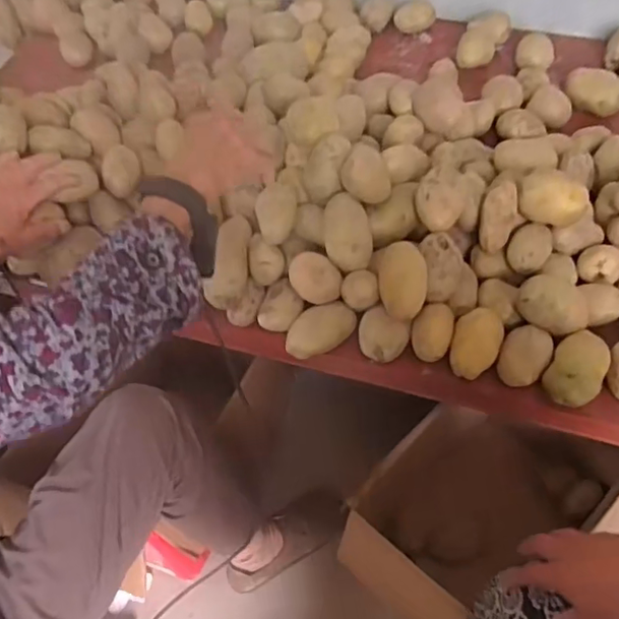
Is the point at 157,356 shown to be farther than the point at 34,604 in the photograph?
Yes

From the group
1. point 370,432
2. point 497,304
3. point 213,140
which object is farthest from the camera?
point 370,432

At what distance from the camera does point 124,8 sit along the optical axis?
3.861 ft

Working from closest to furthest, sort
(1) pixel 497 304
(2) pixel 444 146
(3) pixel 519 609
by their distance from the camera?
1. (3) pixel 519 609
2. (1) pixel 497 304
3. (2) pixel 444 146

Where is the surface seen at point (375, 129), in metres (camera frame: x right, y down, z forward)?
(0.103, -0.251, 0.973)

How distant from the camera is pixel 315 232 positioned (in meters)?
0.800

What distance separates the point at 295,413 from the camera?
1.039 meters

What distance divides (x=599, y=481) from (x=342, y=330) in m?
0.595

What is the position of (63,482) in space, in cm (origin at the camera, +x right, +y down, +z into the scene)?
(-25.8, 18.5, 60.9)

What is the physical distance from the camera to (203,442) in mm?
694

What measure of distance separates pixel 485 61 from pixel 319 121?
0.441m

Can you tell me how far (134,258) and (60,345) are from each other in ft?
0.330

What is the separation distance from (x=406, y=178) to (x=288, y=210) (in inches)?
6.00

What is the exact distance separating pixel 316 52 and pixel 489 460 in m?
0.736

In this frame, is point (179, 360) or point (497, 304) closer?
point (497, 304)

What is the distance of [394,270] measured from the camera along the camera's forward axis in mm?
699

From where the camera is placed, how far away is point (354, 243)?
74.4cm

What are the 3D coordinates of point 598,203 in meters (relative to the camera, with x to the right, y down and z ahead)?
(0.379, -0.127, 0.813)

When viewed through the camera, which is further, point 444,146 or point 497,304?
point 444,146

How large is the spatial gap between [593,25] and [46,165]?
3.198ft

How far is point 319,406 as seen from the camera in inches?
40.72

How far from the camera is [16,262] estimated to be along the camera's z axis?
842 mm

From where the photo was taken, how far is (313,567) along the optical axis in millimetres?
910
